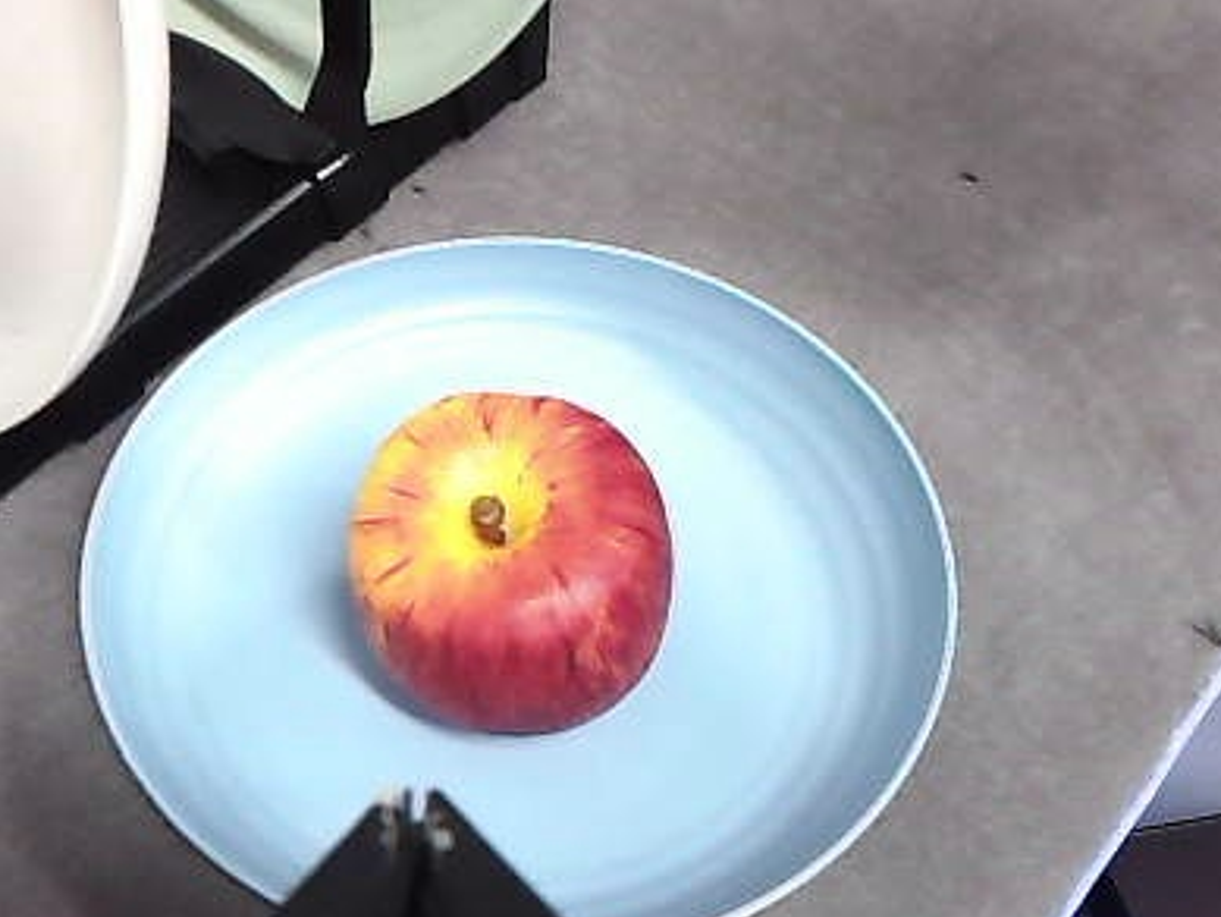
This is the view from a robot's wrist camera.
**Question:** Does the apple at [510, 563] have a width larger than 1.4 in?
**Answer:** yep

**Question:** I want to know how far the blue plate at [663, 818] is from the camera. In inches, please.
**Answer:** around 12.3 in

